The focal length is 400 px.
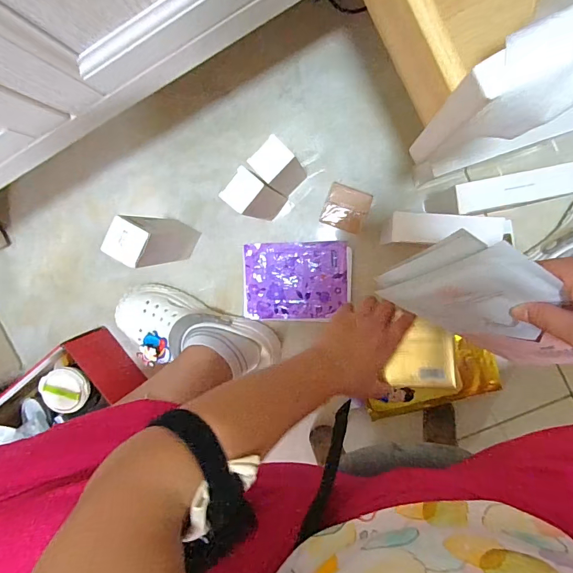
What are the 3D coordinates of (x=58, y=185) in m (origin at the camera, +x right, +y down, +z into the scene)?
(-0.376, -0.167, 0.667)

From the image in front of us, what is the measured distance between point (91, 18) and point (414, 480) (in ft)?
1.639

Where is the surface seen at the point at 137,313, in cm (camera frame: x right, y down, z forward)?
(-22.7, 4.1, 61.3)

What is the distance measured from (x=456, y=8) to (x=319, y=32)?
298 millimetres

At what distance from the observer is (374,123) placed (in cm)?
60.1

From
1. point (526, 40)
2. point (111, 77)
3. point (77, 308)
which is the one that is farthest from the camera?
point (77, 308)

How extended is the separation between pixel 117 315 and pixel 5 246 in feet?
0.837

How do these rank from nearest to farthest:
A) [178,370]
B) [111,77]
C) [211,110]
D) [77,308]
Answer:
[111,77] → [178,370] → [211,110] → [77,308]

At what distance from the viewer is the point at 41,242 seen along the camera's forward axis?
2.274ft

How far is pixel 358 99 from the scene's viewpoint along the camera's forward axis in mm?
596

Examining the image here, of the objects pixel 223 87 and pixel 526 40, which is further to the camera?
pixel 223 87

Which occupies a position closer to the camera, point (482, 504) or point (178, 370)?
point (482, 504)

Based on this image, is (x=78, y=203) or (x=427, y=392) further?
(x=78, y=203)

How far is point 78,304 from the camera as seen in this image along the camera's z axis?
0.695 metres

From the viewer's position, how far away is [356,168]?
2.017 feet

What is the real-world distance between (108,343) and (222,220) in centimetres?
35.8

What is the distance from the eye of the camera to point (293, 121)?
1.993ft

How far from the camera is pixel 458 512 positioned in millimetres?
285

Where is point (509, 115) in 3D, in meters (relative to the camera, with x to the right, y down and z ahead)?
(0.118, -0.091, 0.208)

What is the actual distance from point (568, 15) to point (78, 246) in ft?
2.286

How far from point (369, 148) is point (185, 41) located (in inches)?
11.97

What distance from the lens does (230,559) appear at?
322mm

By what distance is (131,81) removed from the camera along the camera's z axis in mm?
425
